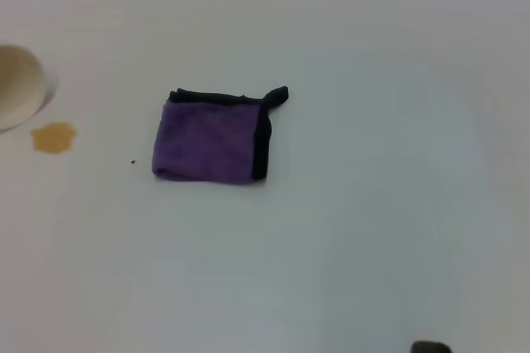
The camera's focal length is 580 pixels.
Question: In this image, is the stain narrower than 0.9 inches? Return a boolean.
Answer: False

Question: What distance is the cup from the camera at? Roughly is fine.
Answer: About 24 inches

